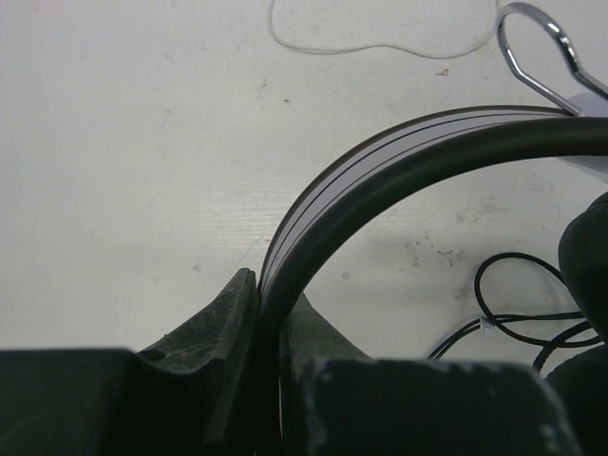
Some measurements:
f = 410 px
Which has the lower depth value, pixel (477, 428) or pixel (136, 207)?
pixel (477, 428)
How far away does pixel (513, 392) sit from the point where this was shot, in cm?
3.3 centimetres
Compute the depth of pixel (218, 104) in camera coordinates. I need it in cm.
38.9 centimetres
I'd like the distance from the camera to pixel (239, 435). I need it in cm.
7.5 centimetres
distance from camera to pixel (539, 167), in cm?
35.6 centimetres
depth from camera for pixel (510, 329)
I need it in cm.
34.9 centimetres
